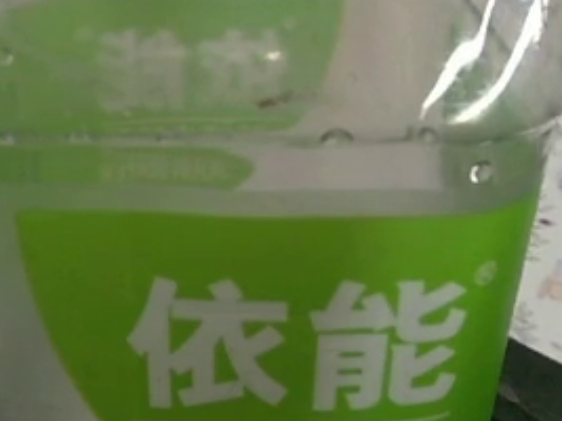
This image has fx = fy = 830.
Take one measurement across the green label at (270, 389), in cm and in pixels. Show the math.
Real span ≈ 3.6 cm
Endpoints: (82, 394), (494, 385)
Span in the image = √((494 - 82)² + (394 - 385)²) = 412 px
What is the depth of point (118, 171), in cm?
6.0
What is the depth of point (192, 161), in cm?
6.0
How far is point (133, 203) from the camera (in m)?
0.061
